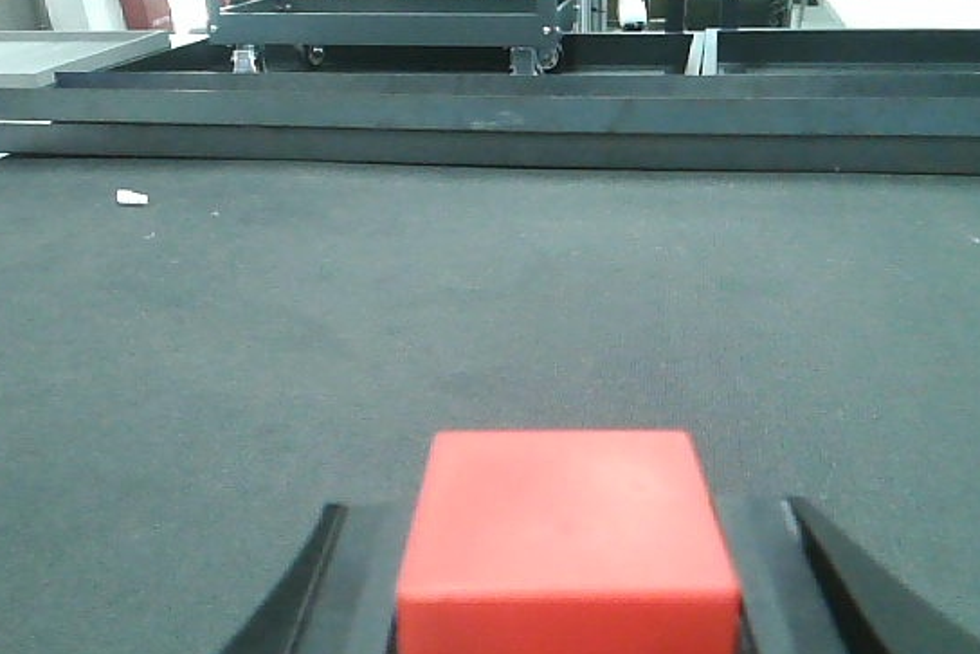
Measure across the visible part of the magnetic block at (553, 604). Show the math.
True size ≈ 3.4 cm
Edge pixels: (397, 604), (741, 604)
Size in the image = 741 - 397 = 344 px
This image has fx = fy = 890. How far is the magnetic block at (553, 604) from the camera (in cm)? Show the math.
Distance = focal length * true size / size in the image = 890 * 3.4 / 344 = 8.8 cm
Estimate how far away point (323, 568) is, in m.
0.10
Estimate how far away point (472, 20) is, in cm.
165.0
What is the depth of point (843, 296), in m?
0.68
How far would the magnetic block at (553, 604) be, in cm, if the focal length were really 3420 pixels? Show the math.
Distance = focal length * true size / size in the image = 3420 * 3.4 / 344 = 33.8 cm
